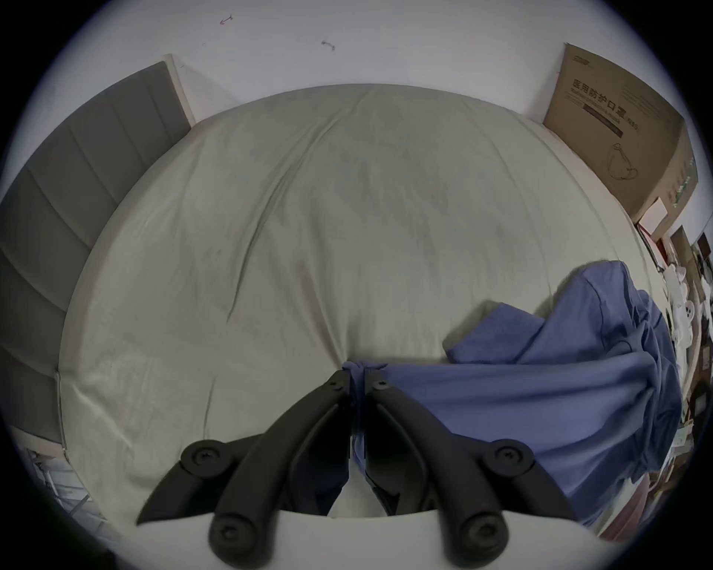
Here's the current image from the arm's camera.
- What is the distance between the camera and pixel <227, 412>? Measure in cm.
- 10.2 centimetres
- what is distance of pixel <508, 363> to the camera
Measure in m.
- 0.115 metres
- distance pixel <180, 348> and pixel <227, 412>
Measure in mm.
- 66 millimetres
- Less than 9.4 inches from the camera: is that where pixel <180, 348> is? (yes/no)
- Yes
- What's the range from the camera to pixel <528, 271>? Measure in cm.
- 14.2 centimetres
